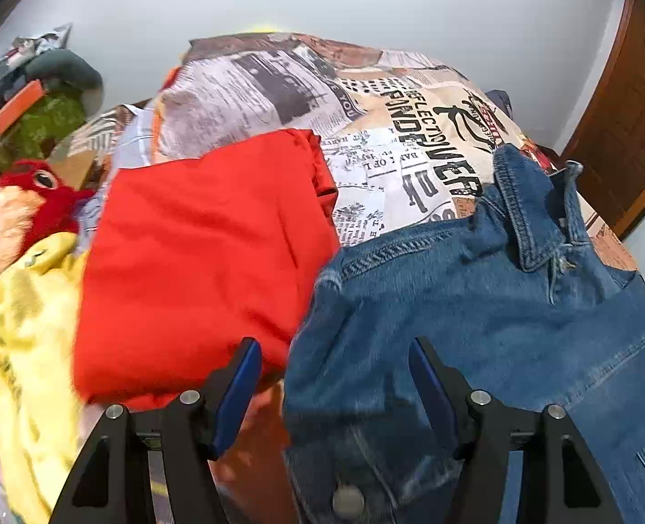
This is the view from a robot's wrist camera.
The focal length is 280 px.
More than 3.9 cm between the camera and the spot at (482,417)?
yes
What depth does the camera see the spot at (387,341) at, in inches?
roughly 6.1 in
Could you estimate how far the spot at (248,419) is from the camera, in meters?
roughly 0.165 m
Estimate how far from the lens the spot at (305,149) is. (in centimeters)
roughly 22.2 cm
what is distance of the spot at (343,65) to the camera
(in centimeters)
roughly 44.7 cm
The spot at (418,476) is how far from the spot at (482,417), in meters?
roughly 0.084 m
